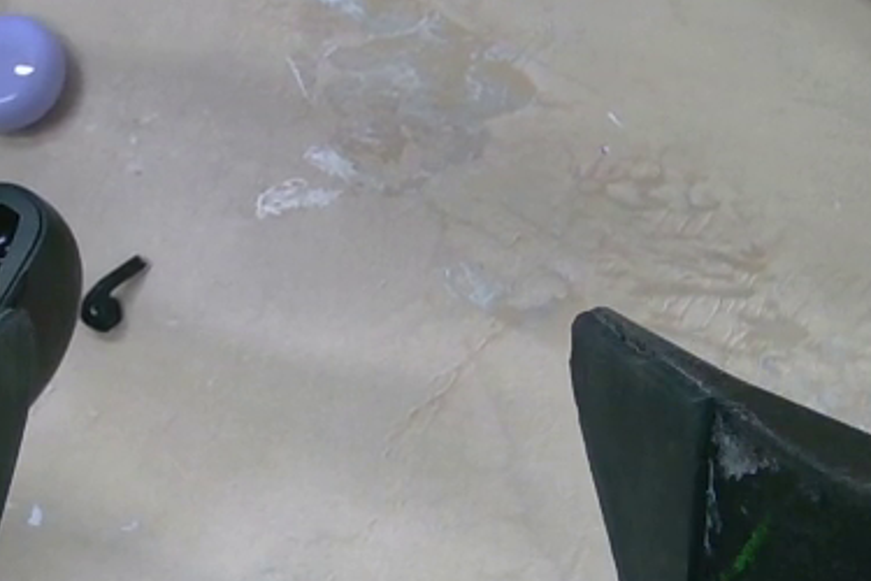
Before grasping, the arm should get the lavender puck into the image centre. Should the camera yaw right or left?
left

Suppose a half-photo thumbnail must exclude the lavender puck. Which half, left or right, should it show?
right

